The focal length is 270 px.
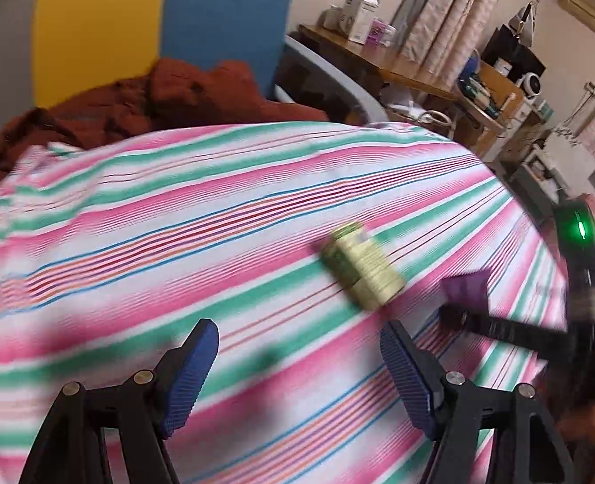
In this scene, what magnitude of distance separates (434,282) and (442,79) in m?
1.36

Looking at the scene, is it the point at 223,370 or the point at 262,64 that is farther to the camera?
the point at 262,64

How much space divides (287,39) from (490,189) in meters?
0.72

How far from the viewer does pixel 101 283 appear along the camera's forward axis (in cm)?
16.1

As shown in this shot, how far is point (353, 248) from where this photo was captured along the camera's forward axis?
0.684ft

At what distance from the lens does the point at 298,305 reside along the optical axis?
0.20 metres

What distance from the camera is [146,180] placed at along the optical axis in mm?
223

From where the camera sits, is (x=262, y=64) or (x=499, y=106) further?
(x=499, y=106)

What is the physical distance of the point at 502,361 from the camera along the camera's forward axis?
21.2cm

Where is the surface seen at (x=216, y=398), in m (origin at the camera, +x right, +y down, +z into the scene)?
(-0.051, 0.098, 0.145)

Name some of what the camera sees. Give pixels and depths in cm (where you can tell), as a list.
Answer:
- rust-brown blanket (150,102): 41.0 cm
- sheet (128,227): 19.3 cm
- green light (580,228)
- packet (469,288)
- wooden desk (372,58): 70.2 cm
- box (362,271): 20.0 cm

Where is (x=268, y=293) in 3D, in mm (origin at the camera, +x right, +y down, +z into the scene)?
(-21, 38, 198)

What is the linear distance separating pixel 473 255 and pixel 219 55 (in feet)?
2.48

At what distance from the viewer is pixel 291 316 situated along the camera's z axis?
0.19 metres

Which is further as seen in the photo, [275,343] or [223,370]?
[275,343]

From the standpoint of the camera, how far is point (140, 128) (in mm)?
410

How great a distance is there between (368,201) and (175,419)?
27.0cm

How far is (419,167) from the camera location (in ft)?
1.22
